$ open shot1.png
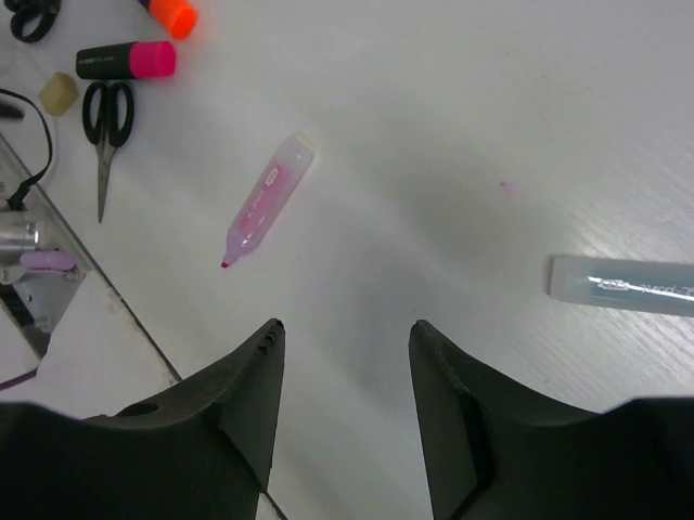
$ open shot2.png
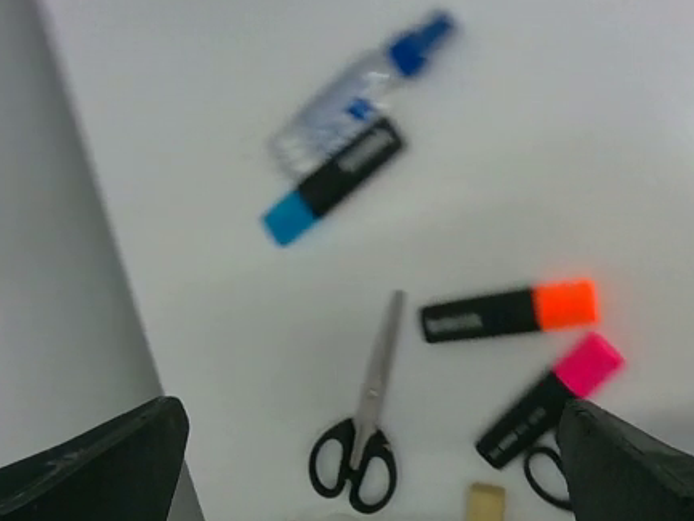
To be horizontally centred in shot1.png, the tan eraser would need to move right.
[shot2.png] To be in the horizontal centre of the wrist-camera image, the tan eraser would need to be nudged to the left.
